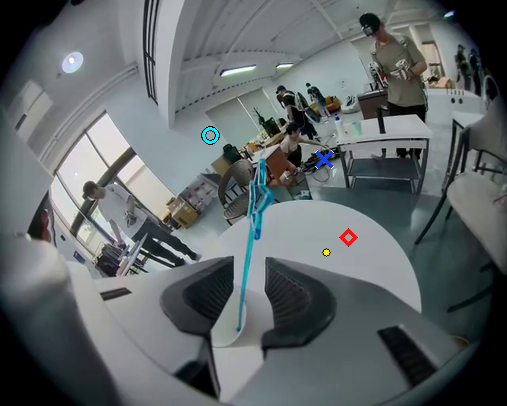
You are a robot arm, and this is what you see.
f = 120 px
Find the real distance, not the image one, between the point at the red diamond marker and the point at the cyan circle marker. About 4.36 metres
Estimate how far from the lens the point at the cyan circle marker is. About 3.61 metres
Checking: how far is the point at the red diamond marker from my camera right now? About 0.19 metres
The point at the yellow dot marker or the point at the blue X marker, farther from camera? The point at the blue X marker
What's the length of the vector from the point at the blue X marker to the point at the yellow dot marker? About 2.21 metres
